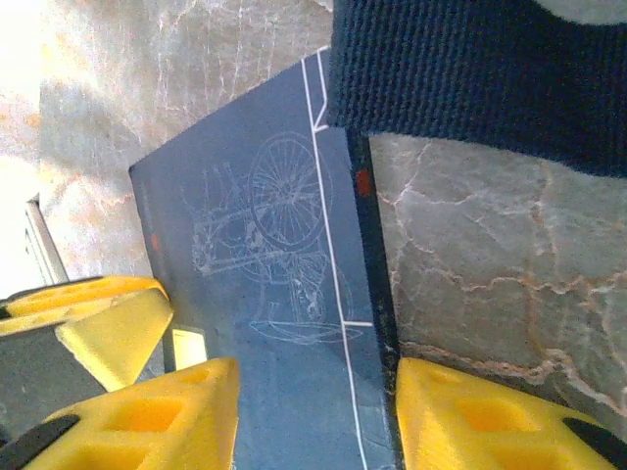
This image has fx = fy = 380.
Input: Find the depth of point (x=605, y=362). [mm] A rough figure will do. Tell me briefly.
Output: Estimated at 67 millimeters.
Input: Find the depth of point (x=161, y=185). [mm] A rough figure will do. Answer in a sentence.
Output: Its depth is about 170 millimeters.
Input: Estimate depth: point (x=559, y=61). [mm] A rough figure will do. Tell me briefly.
Output: About 66 millimeters.
Input: What's the additional depth of point (x=60, y=182) compared with point (x=146, y=56)? [mm] A rough figure will do. Answer in a sentence.
Output: It's 157 millimeters deeper.
Input: Give the depth of point (x=69, y=45) relative to the camera. [mm] A rough figure will do. Tell me briefly.
Output: About 278 millimeters.
